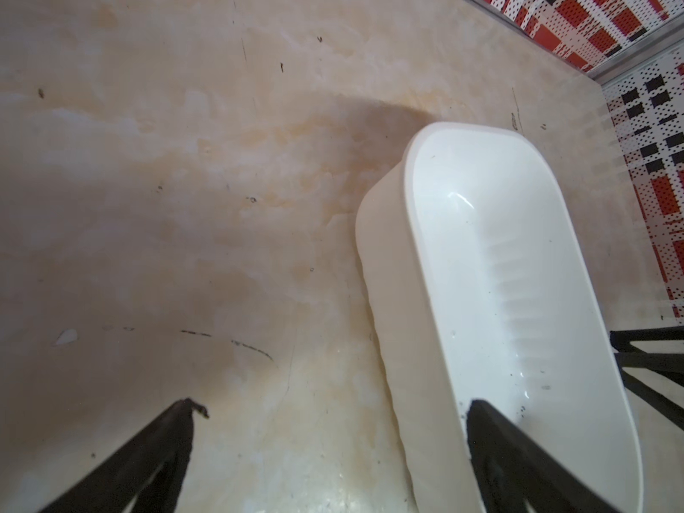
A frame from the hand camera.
Please report the distance between the lens and the surface at <116, 448>. [inches]
4.5 in
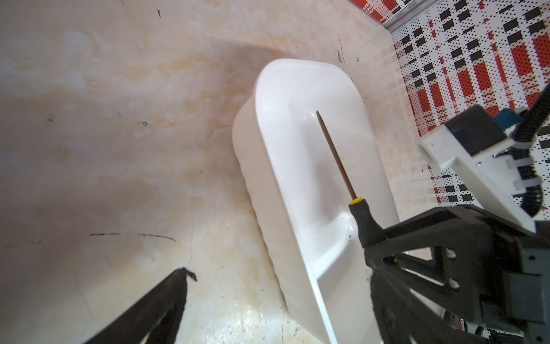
Please report the distance between the lens and the surface at <99, 318>. [inches]
4.4 in
